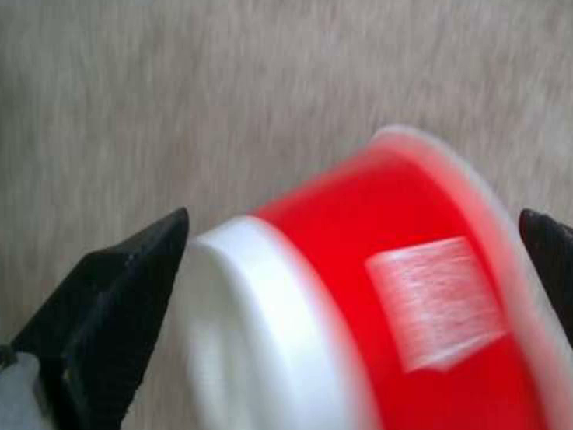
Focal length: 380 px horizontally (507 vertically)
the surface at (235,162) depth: 23.5 centimetres
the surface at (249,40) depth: 27.6 centimetres
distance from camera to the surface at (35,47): 25.9 centimetres
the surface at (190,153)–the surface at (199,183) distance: 1.7 centimetres
